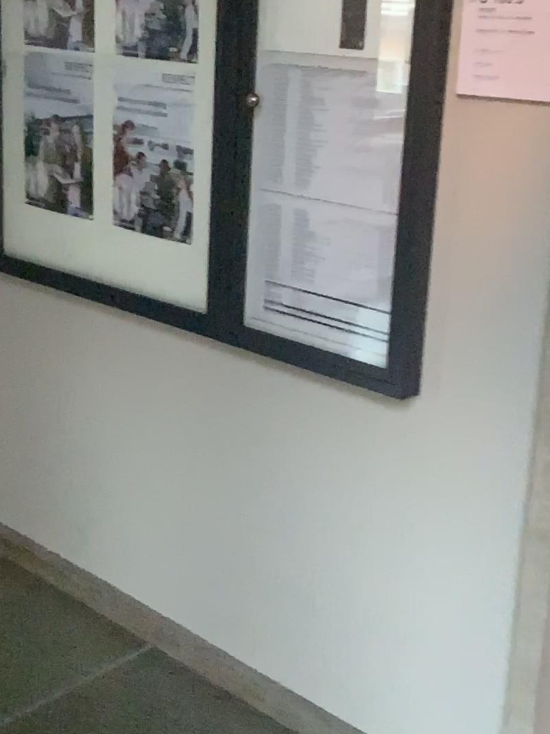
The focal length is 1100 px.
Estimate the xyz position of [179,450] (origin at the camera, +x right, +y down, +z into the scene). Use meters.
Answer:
(-0.24, 0.21, 2.82)

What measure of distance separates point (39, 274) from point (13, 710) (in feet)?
3.69

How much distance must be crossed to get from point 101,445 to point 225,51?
3.80 ft

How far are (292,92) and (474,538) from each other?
3.30 feet

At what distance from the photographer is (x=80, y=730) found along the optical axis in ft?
8.56

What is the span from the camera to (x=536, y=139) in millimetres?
1982

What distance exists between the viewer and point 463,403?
7.18ft

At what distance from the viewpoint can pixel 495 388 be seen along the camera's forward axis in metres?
2.13

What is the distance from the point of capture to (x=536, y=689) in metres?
2.20

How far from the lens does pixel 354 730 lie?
257cm

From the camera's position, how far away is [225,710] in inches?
106

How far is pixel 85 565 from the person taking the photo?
317cm

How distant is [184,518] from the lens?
2.86 meters

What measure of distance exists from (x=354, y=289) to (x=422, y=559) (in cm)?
58

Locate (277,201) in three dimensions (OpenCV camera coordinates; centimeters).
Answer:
(1, -37, 242)

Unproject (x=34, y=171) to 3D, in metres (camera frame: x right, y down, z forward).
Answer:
(-0.66, -0.54, 3.01)
